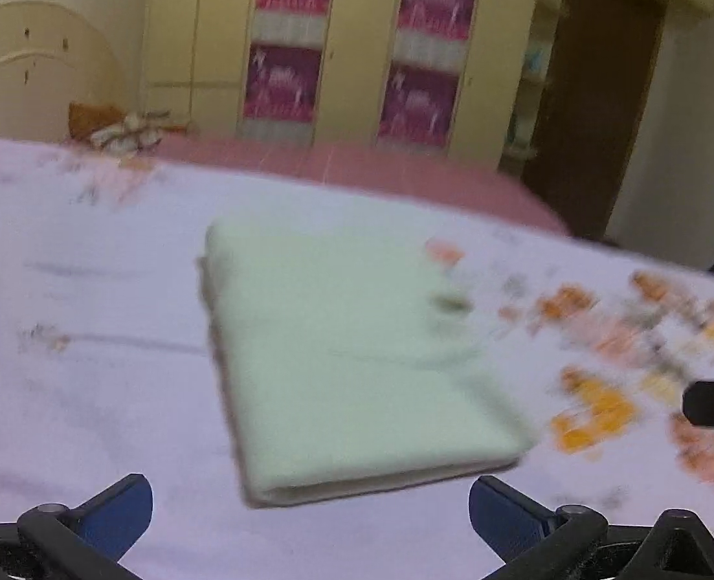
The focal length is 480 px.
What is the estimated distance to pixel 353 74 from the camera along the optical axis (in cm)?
246.2

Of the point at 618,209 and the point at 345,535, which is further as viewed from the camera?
the point at 618,209

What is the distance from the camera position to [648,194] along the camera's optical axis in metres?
3.098

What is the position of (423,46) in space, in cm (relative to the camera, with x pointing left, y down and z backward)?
(-38.2, -133.9, -239.4)

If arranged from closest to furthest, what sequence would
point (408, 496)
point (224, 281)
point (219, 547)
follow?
point (219, 547)
point (408, 496)
point (224, 281)

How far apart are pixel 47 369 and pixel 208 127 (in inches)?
101.28

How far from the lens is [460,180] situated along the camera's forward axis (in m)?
1.960

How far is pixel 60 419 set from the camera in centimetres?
24.9

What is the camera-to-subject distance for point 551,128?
3084mm

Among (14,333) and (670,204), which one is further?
(670,204)

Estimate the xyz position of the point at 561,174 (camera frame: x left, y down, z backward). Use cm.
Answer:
(-148.5, -87.6, -324.5)

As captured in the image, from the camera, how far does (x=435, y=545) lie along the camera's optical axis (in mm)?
245

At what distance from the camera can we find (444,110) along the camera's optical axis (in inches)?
101.62

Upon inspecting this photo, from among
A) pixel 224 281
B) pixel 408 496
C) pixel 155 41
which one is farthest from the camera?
pixel 155 41

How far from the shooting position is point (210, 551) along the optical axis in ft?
0.709

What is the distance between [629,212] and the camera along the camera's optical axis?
10.936 feet

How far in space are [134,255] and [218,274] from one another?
0.118m

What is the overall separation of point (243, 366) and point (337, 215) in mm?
333

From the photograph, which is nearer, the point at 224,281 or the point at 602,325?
the point at 224,281

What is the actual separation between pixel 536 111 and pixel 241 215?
3.049 m

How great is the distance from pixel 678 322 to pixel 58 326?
720 mm

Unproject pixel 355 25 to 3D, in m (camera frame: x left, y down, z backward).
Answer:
(-0.024, -1.430, -2.329)

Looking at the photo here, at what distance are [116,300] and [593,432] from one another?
1.331 ft
